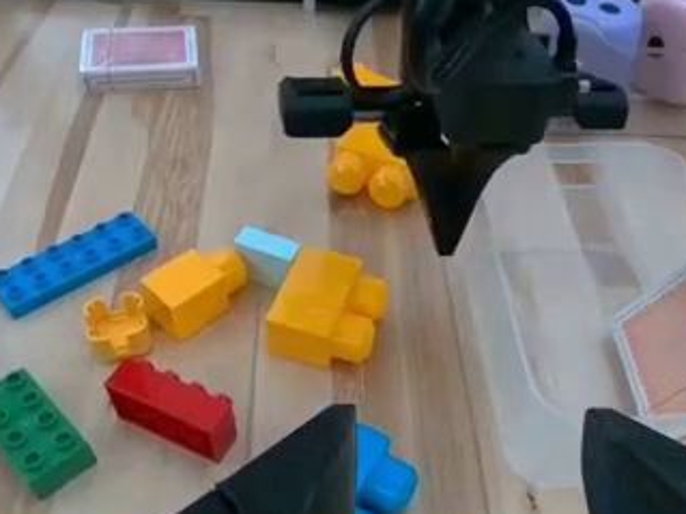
How wide is the yellow brick at (188, 287), for grasping purposes in inches? Tell me briefly.
Something like 1.6 inches.
How much does the yellow brick at (188, 287) measure along its longest side in inches? Tell me briefly.
It comes to about 2.4 inches.
